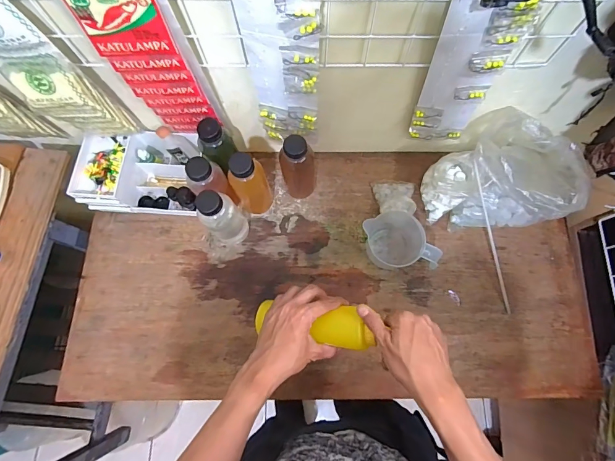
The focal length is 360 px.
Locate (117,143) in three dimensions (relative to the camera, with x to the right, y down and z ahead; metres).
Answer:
(-0.373, -0.175, 0.707)

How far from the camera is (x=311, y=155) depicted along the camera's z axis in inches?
25.08

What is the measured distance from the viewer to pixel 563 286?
0.71 metres

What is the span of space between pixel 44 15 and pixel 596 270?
3.540 ft

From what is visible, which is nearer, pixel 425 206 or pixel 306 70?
pixel 306 70

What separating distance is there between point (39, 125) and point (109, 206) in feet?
0.61

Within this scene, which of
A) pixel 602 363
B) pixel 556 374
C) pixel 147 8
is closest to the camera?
pixel 147 8

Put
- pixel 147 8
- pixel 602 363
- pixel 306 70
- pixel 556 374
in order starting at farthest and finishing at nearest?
pixel 602 363 > pixel 556 374 > pixel 306 70 > pixel 147 8

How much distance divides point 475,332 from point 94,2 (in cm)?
77.3

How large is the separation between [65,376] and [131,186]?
0.36 m

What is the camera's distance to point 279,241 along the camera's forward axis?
0.74m

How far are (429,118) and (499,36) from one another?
0.21 m

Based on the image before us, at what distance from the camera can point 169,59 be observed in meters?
0.46

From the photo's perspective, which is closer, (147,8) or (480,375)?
(147,8)

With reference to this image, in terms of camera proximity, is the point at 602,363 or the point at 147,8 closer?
the point at 147,8

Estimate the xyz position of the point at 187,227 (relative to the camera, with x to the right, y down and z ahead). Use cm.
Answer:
(-24.8, -1.0, 75.3)

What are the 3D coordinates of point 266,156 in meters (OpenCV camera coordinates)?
(-0.090, -0.170, 0.797)

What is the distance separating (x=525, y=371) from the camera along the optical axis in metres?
0.67

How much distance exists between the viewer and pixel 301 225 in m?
0.75

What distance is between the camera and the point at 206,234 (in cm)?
74.9

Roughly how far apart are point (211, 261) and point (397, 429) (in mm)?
448

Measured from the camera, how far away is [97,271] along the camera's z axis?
746 millimetres

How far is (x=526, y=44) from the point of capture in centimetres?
46.7
